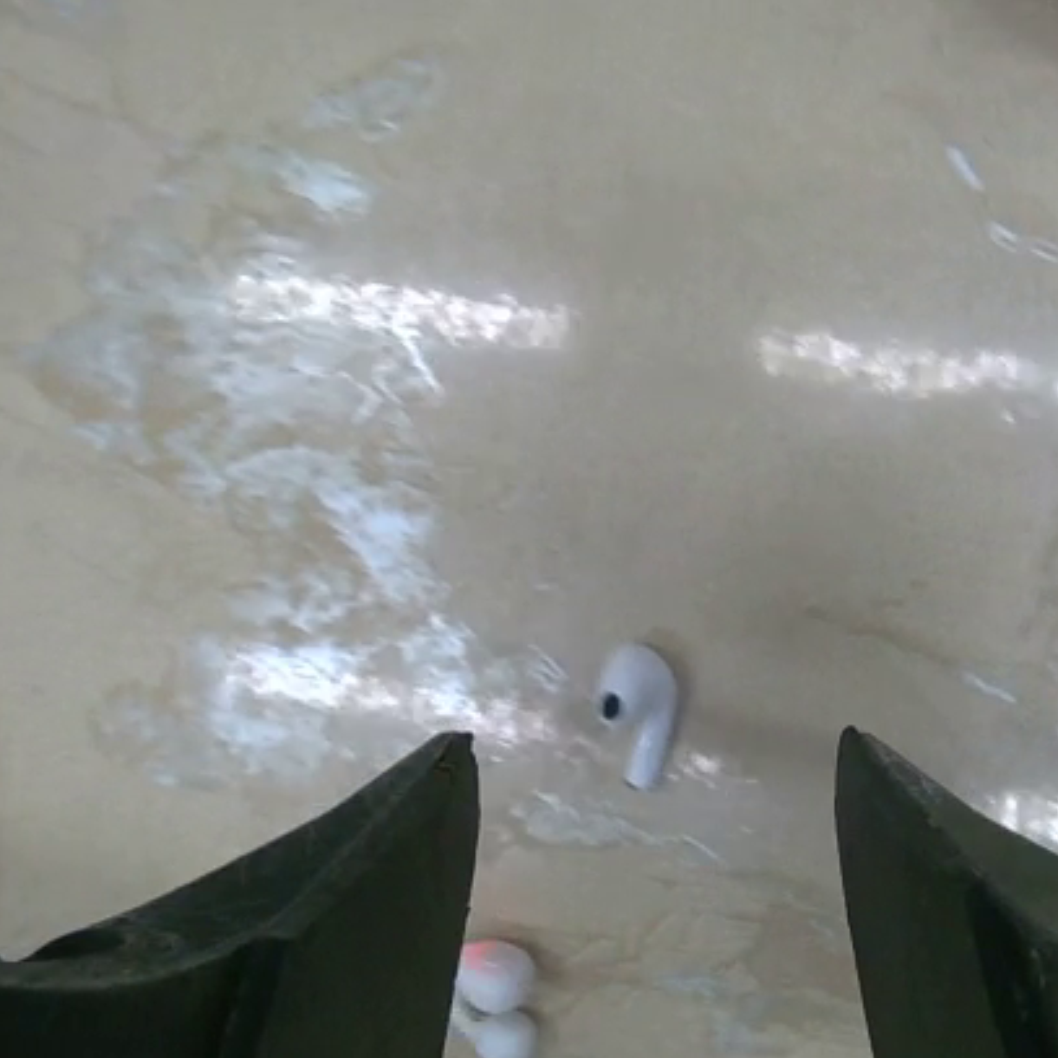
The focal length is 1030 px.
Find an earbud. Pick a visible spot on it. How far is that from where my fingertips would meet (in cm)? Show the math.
Where the fingertips would meet: pixel (653, 755), depth: about 14.9 cm
Earbud: pixel (638, 682), depth: about 21.5 cm
Forward = object depth - fingertip depth = 21.5 - 14.9 = 6.6 cm
Right of the fingertips: about -0.4 cm
Down from the fingertips: about -0.7 cm
Straight-line distance = sqrt(forward^2 + right^2 + down^2) = sqrt(6.6^2 + (-0.4)^2 + (-0.7)^2) = 6.6 cm
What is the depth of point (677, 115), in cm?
19.7
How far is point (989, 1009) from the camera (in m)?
0.078
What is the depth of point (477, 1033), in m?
0.228
